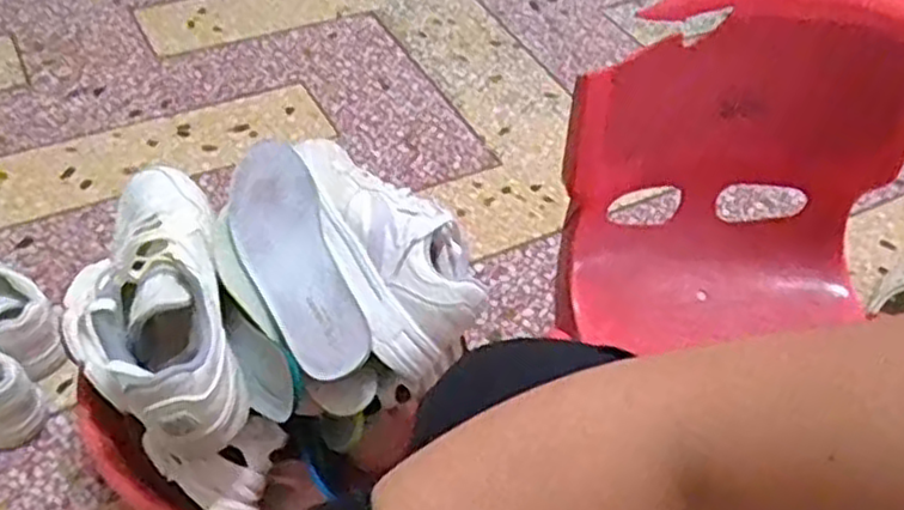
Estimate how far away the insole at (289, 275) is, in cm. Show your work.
Opposite edges: (250, 150), (336, 380)
Physical span ≈ 21.0 cm
Span in the image = √((336 - 250)² + (380 - 150)²) = 246 px
Focal length ≈ 840 px
Depth = focal length × physical span / span in the image = 840 × 21.0 / 246 = 71.7 cm
